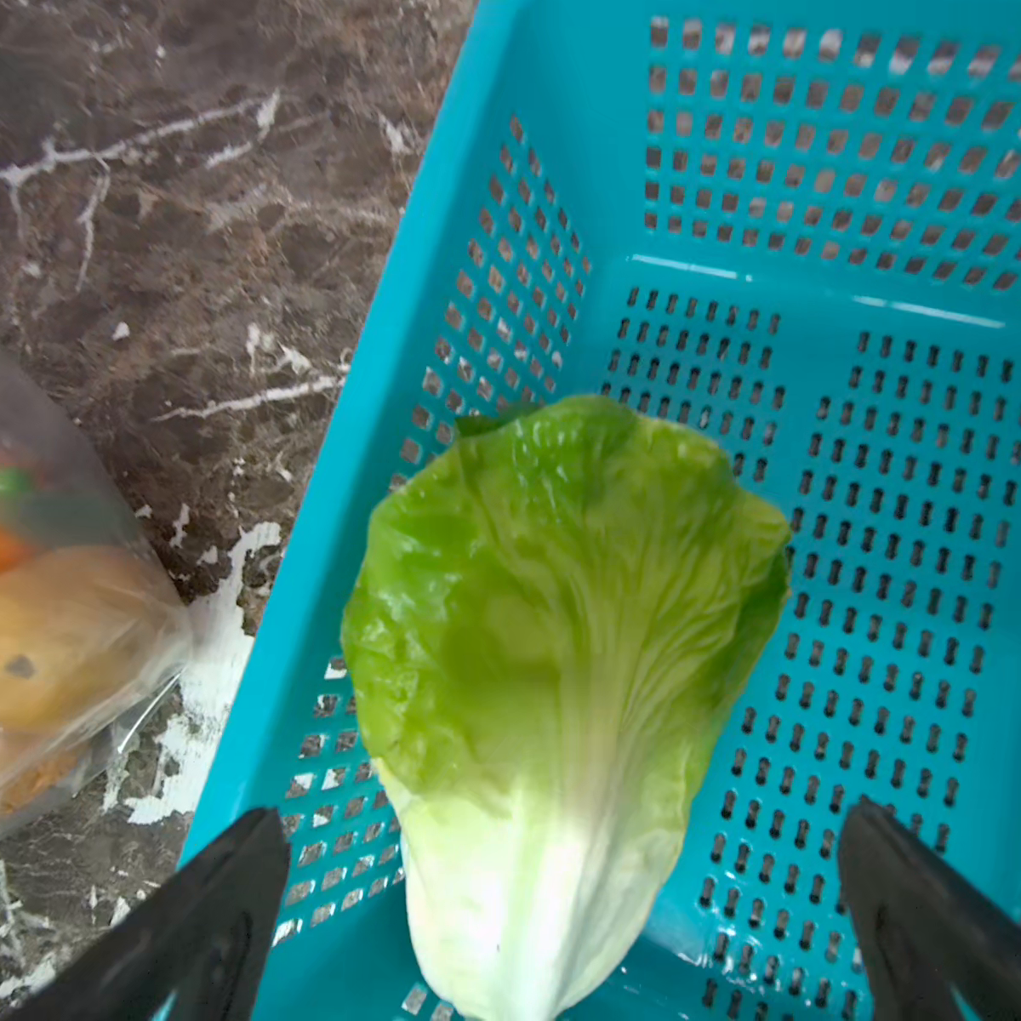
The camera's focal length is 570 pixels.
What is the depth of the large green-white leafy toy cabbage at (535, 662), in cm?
14.5
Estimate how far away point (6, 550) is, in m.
0.195
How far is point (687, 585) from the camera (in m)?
0.150
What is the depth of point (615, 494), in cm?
13.9
